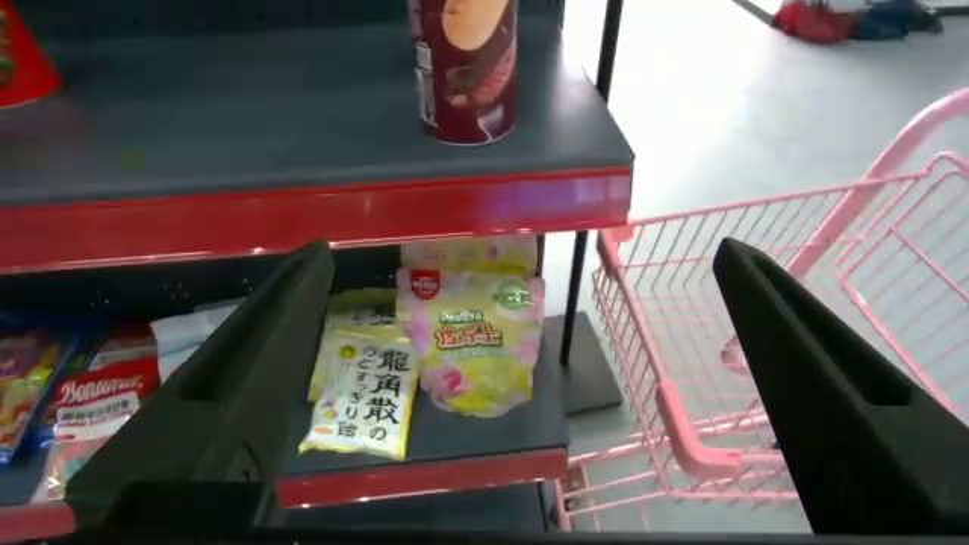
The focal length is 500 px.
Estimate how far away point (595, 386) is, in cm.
122.8
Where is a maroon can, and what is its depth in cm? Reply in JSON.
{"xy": [464, 68], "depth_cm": 29.4}
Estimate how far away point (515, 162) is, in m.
0.315
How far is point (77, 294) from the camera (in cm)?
74.2
